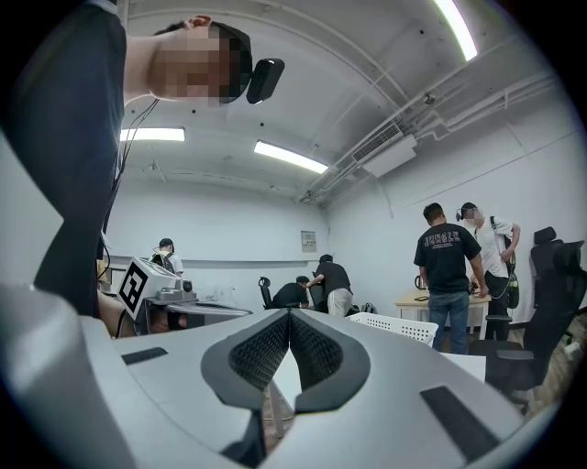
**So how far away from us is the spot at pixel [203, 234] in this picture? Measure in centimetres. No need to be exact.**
Roughly 258 centimetres.

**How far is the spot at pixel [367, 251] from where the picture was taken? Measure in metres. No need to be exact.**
Roughly 2.92 metres.

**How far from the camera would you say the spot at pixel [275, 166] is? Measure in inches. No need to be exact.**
Roughly 109 inches.

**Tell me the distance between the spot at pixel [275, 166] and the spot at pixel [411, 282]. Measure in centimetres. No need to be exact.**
Roughly 352 centimetres.

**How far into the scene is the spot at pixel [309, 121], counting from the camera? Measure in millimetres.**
Roughly 1886 millimetres.

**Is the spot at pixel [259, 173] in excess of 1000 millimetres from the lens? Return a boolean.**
True

